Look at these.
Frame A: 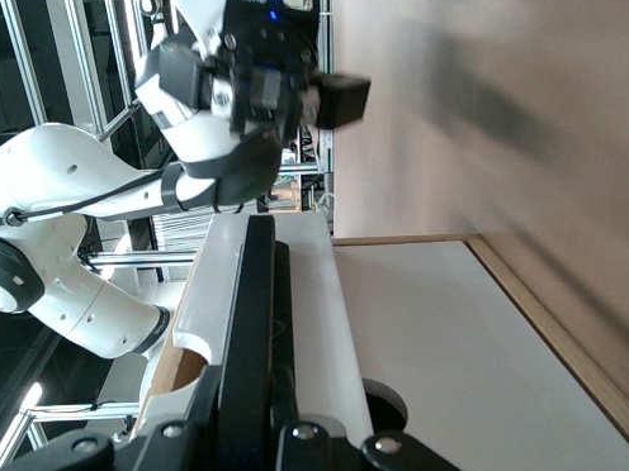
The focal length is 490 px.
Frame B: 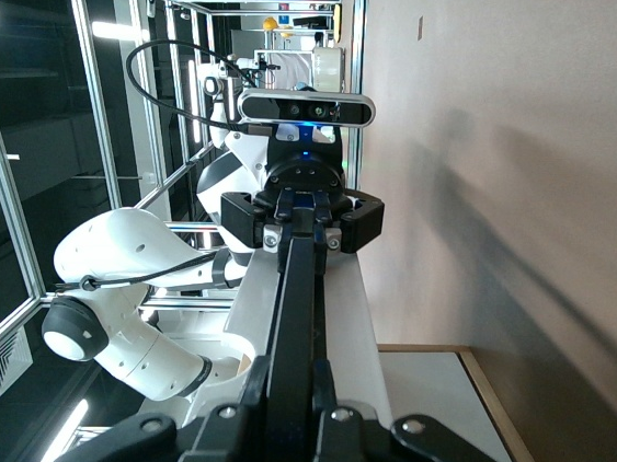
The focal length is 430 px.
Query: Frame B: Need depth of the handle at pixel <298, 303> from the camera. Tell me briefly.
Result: 17.5 centimeters.
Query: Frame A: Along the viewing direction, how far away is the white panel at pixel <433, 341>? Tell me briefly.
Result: 24.8 centimeters.
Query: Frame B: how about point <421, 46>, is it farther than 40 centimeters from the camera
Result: Yes
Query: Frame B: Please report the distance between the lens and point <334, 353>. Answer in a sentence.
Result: The camera is 19.0 centimeters from point <334, 353>.
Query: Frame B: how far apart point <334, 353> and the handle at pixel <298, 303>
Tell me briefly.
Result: Best guess: 3.4 centimeters.
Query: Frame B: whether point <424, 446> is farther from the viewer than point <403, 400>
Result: No
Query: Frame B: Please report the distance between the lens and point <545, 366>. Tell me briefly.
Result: Close to 25.5 centimeters.
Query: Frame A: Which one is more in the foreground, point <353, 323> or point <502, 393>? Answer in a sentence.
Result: That's point <502, 393>.
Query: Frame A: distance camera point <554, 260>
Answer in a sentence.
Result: I'd say 26.5 centimeters.
